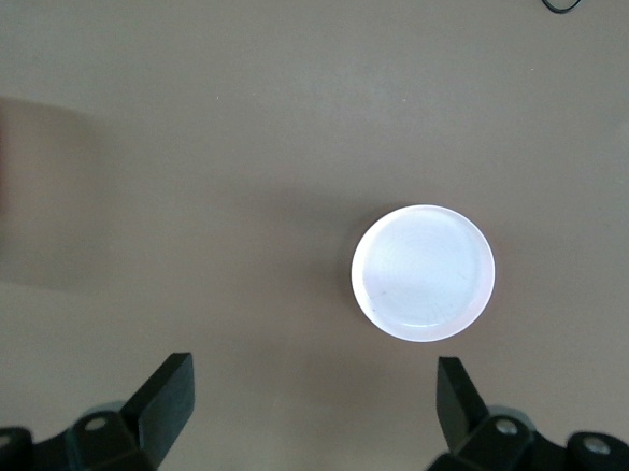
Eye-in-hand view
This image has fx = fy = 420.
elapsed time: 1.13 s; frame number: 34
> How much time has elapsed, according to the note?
1.13 s
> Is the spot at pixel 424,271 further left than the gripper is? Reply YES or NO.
NO.
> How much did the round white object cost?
Can't tell from the photo.
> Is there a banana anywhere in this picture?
No, there's no banana in view.
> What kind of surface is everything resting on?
A plain, smooth greyish-beige surface.
